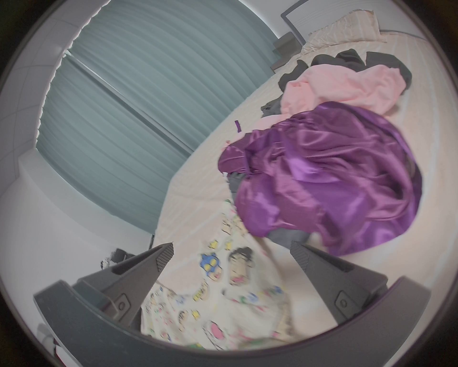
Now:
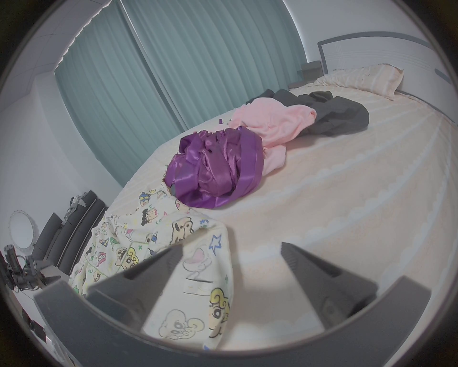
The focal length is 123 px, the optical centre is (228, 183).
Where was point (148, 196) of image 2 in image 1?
[214, 257]
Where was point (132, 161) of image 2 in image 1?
[148, 204]
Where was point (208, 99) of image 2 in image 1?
[201, 112]
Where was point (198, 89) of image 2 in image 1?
[187, 106]
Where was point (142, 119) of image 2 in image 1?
[142, 159]
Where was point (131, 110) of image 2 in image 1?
[127, 155]
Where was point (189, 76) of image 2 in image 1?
[173, 97]
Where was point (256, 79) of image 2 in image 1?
[240, 74]
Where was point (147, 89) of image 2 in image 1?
[135, 126]
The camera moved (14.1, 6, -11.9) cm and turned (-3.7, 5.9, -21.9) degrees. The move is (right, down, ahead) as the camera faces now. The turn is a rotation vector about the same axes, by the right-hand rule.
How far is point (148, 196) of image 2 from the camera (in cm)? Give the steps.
Same point in image 1: (214, 257)
Lens distortion: too large to triangulate
Depth by eye ≈ 30.9 cm
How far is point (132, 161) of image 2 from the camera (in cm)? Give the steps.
Same point in image 1: (148, 204)
Lens distortion: too large to triangulate
Depth by eye ≈ 155.6 cm
